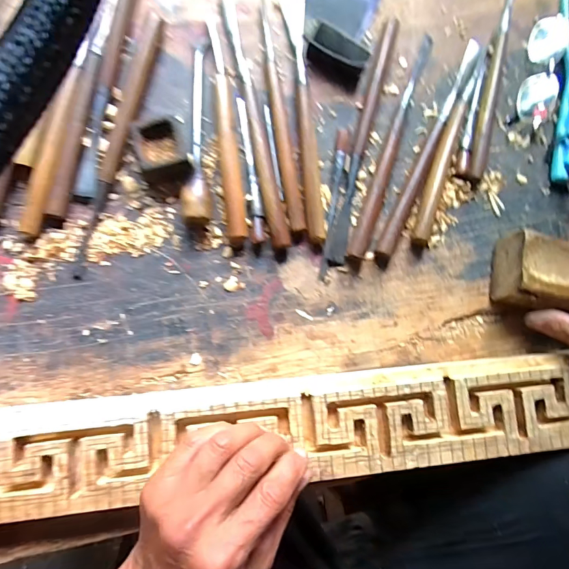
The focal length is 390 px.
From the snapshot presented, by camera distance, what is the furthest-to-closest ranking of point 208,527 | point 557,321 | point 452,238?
point 452,238 > point 557,321 > point 208,527

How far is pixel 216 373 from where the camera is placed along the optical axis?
35.4 cm

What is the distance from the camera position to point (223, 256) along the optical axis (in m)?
0.370

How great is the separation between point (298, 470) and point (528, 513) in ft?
0.748

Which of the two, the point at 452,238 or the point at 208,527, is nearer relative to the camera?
the point at 208,527

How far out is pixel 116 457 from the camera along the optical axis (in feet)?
1.009

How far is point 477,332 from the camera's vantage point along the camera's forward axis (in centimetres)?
38.8

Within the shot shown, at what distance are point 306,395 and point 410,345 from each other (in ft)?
0.387

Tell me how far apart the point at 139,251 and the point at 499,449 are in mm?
367

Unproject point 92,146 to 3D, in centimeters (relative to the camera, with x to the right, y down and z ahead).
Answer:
(-17.8, -12.8, 36.4)

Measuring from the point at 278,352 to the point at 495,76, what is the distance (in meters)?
0.367

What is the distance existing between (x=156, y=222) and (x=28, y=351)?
0.517 feet

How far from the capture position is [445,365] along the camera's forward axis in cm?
35.6

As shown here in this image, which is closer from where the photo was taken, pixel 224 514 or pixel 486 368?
pixel 224 514

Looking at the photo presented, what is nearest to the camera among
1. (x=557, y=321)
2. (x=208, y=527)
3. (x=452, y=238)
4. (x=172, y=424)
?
(x=208, y=527)

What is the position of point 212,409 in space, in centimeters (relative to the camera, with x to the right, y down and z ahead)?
(-5.9, 10.2, 32.0)

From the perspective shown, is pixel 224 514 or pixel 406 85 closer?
pixel 224 514

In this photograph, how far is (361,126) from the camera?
393mm

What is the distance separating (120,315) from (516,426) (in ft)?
1.202

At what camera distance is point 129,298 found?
357 millimetres

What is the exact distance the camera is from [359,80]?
40.9 centimetres

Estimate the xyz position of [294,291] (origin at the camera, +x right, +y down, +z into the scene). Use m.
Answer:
(0.009, 0.007, 0.373)

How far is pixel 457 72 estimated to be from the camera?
41.7 cm
